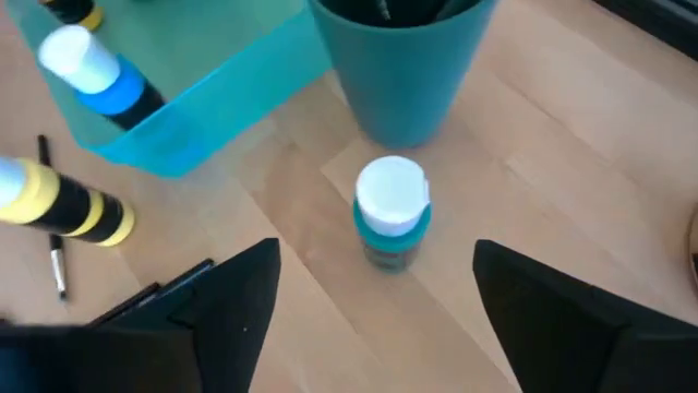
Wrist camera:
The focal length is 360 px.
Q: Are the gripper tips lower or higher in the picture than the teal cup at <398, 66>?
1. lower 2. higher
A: 1.
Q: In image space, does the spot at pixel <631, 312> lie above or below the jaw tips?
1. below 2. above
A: 1.
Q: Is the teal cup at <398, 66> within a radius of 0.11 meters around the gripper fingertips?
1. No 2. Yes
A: 2.
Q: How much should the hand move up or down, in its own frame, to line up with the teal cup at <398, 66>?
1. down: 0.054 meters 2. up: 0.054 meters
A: 2.
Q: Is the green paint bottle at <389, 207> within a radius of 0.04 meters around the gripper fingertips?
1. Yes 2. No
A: 1.
